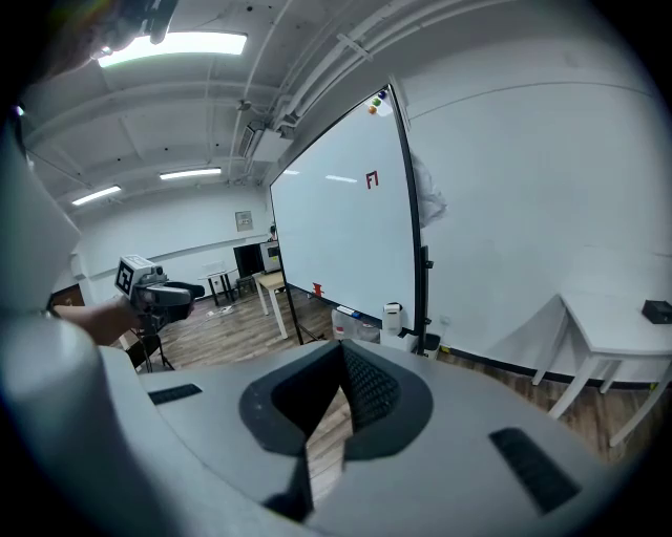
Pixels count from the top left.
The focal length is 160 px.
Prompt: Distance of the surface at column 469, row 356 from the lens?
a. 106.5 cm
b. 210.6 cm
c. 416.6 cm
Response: a.

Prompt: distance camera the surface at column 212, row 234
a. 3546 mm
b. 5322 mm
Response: a.

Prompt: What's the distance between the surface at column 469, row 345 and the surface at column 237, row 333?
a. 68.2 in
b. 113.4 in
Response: b.

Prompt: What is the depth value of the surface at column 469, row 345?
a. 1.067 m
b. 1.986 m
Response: a.

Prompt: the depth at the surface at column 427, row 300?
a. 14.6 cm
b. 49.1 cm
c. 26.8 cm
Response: b.

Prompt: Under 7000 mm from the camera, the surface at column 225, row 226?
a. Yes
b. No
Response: a.

